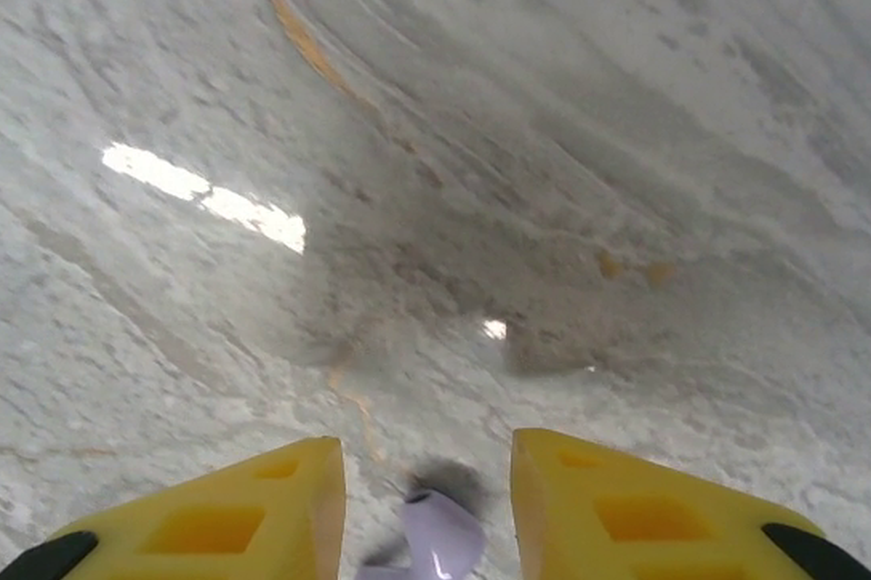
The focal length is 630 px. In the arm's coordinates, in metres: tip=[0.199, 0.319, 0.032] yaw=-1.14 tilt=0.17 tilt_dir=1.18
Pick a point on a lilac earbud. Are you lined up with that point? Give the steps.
Lilac earbud: pixel (444, 535)
Going straight down, the gripper lands at: (439, 391)
Gap right in the image ≈ 0.000 m
Gap up in the image ≈ -0.028 m
Image right, in the arm's axes = (cos(yaw), sin(yaw)) = (cos(-1.14), sin(-1.14)) = (0.418, -0.909)
Image up, in the arm's axes = (-sin(yaw), cos(yaw)) = (0.909, 0.418)
Move = gap right · image right + gap up · image up = 0.000 · (0.418, -0.909) + (-0.028) · (0.909, 0.418) = (-0.025, -0.012) m
Target = tip + move = (0.199, 0.319) + (-0.025, -0.012) = (0.174, 0.307) m
Distance to move = √((-0.025)² + (-0.012)²) = 0.028 m
Lined up (within 0.02 m)? 0.028 ≥ 0.02, so no
